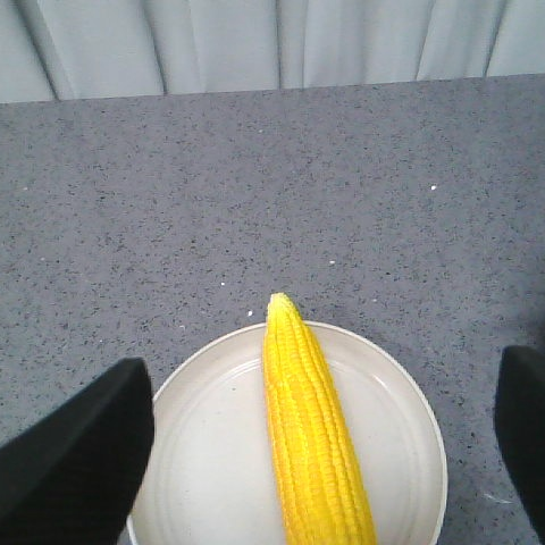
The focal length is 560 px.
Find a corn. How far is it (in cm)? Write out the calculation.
Position in the image: (325, 502)
Edges: (270, 431), (342, 414)
Apparent size = √((342 − 270)² + (431 − 414)²) = 74 px
Actual size ≈ 4.5 cm
Depth = focal length × actual size / apparent size = 560 × 4.5 / 74 = 34.1 cm
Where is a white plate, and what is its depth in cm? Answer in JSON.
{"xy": [208, 487], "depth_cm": 35.6}
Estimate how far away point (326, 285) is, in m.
0.47
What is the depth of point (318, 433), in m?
0.33
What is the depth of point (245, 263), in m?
0.48
